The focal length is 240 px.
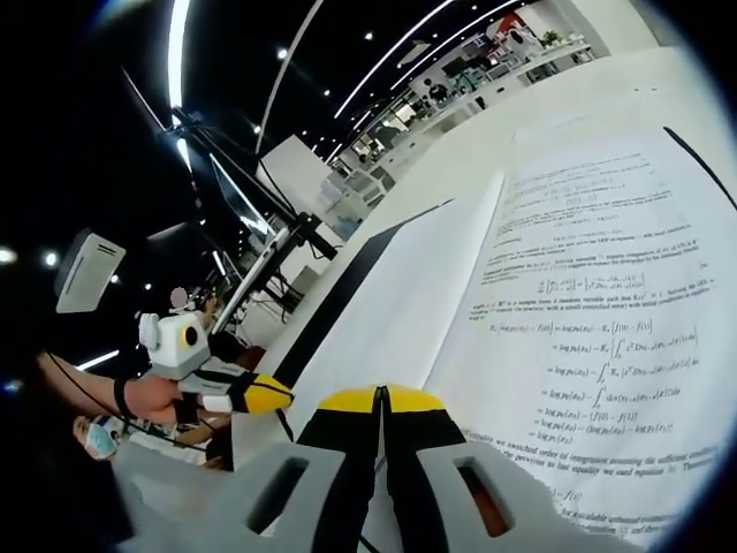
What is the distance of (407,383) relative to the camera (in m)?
0.130

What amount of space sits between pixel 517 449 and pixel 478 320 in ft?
0.241

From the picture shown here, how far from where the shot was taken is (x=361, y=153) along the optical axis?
4.864 metres

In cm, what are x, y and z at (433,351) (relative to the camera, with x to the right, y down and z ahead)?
(3.2, 4.0, 13.3)

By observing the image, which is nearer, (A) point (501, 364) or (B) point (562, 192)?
(A) point (501, 364)

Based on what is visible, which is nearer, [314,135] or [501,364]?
[501,364]

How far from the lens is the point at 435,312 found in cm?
15.7

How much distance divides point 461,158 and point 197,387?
0.542 m

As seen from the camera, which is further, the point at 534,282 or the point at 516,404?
the point at 534,282

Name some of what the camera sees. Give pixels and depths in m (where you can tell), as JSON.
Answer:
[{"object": "blank page", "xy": [404, 311], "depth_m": 0.189}, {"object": "printed page", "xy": [599, 323]}]

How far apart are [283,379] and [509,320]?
0.282 meters

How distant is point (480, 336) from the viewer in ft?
0.374

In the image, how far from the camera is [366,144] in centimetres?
480.9

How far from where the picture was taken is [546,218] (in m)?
0.128

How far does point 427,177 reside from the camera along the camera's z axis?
0.487 m

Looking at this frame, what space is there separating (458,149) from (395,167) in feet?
7.812

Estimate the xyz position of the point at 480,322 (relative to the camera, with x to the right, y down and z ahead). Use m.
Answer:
(0.055, 0.021, 0.121)

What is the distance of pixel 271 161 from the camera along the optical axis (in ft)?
12.827
